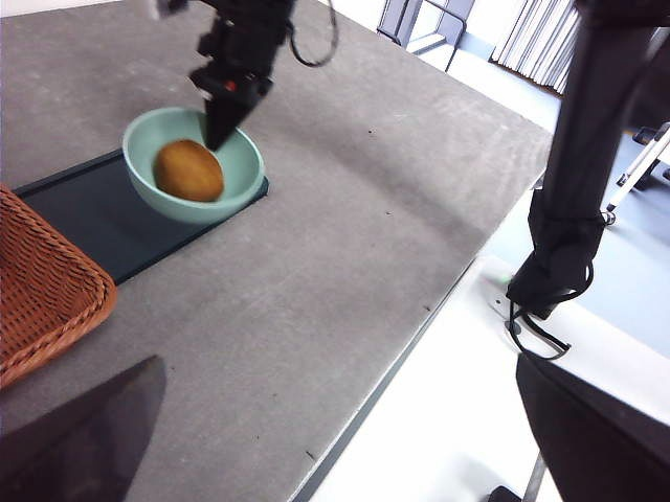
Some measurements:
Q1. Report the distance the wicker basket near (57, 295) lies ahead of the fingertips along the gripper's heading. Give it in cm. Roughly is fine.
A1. 27 centimetres.

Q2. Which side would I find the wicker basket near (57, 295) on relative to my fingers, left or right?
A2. Left.

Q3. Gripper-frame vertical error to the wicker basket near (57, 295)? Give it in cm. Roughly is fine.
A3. Down by 11 centimetres.

